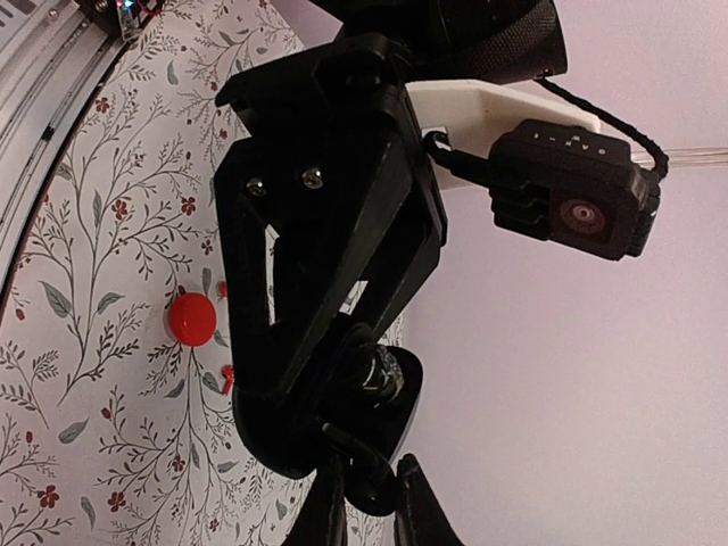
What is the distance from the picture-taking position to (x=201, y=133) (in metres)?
0.360

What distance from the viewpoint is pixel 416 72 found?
0.162 meters

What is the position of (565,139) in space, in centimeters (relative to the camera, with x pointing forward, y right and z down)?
(9.9, 5.9, -3.9)

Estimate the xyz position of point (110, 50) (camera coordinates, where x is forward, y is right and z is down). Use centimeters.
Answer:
(25.4, -22.6, -19.6)

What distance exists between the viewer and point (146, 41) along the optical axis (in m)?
0.287

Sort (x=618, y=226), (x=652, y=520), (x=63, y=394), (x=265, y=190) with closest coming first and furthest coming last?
(x=618, y=226), (x=265, y=190), (x=63, y=394), (x=652, y=520)

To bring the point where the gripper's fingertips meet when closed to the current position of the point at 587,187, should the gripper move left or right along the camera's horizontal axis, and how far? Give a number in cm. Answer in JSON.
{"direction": "right", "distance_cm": 6.0}

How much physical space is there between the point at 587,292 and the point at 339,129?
76.3cm

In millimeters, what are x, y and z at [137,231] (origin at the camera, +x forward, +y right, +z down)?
(291, -195, -34)

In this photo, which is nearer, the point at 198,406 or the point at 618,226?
the point at 618,226

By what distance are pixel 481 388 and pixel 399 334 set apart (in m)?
0.203

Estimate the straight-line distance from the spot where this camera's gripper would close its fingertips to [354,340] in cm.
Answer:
3.5

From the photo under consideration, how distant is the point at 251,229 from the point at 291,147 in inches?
1.12

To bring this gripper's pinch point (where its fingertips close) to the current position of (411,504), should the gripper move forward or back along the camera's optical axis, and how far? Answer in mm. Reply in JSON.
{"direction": "back", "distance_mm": 25}

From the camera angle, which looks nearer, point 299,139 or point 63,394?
point 299,139

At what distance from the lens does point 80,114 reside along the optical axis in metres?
0.236

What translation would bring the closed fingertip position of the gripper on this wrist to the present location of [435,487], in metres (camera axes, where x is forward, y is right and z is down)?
(0.598, 0.139, 0.384)

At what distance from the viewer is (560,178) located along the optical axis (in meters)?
0.098

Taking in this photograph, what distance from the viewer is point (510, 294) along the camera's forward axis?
0.782 m

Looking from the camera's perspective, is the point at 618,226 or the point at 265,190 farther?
the point at 265,190

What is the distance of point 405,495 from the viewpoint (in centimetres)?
7.2

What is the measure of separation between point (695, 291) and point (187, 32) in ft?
3.154

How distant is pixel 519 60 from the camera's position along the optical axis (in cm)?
15.0

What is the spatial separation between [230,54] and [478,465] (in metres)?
0.797

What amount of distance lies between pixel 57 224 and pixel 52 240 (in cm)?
1.2

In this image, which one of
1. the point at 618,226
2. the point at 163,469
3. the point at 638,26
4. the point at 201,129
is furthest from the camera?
the point at 638,26

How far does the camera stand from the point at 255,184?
11.7 cm
